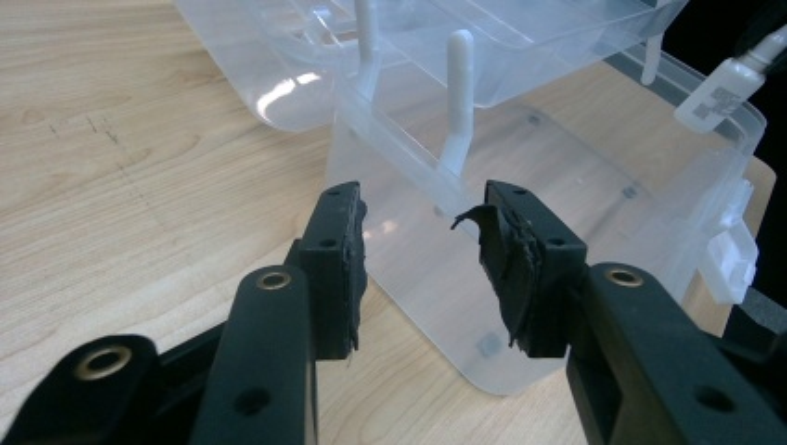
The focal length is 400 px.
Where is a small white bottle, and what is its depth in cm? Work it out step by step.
Position in the image: (735, 78)
Edge pixels: (722, 62), (752, 92)
Size in pixels = sqrt((752 - 722)^2 + (92 - 62)^2) = 42 px
Actual size ≈ 3.1 cm
Depth = focal length * actual size / size in pixels = 400 * 3.1 / 42 = 29.5 cm
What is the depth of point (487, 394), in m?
0.222
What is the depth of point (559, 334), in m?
0.084
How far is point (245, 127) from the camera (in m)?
0.305
